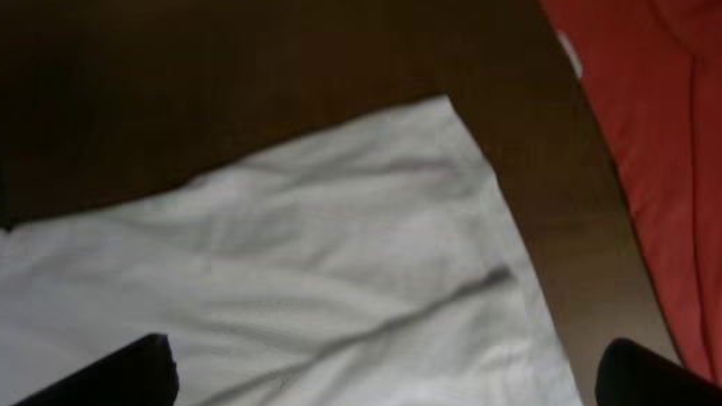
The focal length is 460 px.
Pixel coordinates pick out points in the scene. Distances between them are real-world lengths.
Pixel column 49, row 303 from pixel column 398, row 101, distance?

The actual distance between pixel column 49, row 303 and pixel column 398, row 101 is close to 34.9 cm.

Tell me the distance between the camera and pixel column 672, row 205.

The depth of pixel column 672, row 205 is 32.8 cm.

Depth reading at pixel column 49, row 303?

The camera sees pixel column 49, row 303 at a depth of 41.1 cm.

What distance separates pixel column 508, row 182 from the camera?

The scene depth at pixel column 508, row 182 is 35.2 cm.

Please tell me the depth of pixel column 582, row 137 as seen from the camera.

Pixel column 582, row 137 appears at a camera distance of 34.4 cm.

